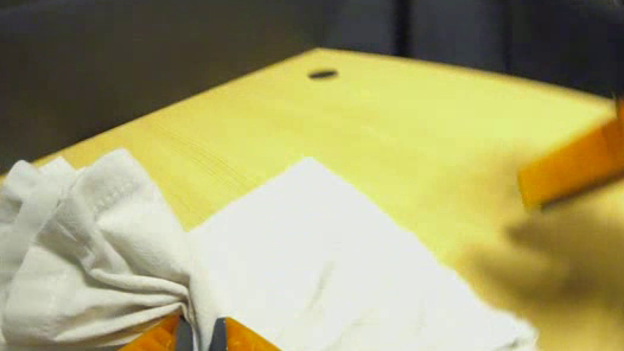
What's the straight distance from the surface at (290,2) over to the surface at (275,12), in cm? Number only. 3.1
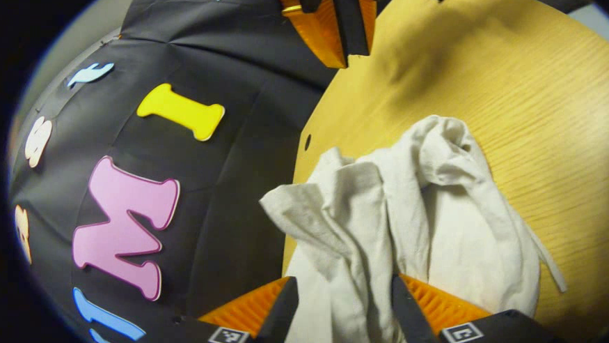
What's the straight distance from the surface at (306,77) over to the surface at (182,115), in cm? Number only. 44.3
